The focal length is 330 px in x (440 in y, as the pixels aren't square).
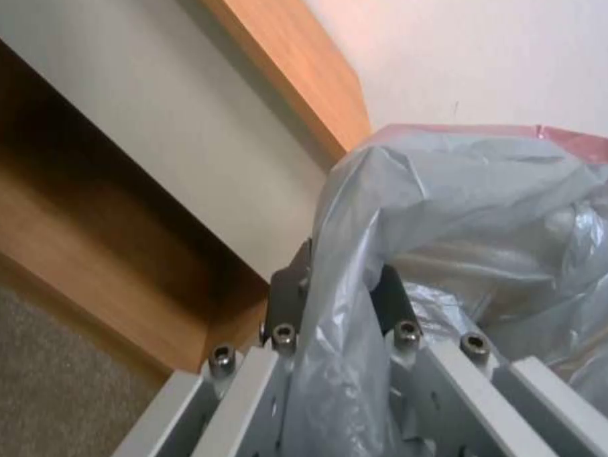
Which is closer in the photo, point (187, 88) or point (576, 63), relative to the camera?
point (187, 88)

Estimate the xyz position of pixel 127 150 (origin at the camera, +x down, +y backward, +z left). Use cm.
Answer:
(-5.9, -33.2, 18.0)

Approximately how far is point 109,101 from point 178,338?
0.313 m

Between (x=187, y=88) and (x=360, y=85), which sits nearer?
(x=187, y=88)

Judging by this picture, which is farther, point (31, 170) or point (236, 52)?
point (31, 170)

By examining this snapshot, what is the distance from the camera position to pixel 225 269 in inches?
26.41

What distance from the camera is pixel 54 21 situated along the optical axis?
0.281m

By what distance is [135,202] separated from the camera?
587mm

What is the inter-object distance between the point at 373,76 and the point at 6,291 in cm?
62.5

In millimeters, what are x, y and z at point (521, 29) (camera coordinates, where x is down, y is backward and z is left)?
(-260, -569, -380)

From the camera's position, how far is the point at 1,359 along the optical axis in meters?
0.406

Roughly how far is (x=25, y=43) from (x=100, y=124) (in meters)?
0.073

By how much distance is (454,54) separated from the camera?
0.590 metres

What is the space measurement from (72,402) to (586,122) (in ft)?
3.110

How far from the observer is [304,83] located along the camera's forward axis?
311 millimetres

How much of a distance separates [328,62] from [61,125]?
1.491 feet

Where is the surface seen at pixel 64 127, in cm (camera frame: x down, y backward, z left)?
(-12.7, -54.8, 40.5)

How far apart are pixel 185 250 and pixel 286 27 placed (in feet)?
1.247

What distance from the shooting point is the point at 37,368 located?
428 millimetres

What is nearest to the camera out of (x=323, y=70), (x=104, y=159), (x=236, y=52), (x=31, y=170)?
(x=236, y=52)

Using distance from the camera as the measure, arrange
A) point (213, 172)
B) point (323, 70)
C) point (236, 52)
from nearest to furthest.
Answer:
1. point (236, 52)
2. point (213, 172)
3. point (323, 70)

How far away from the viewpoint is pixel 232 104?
1.007 ft

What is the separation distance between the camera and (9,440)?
14.91 inches
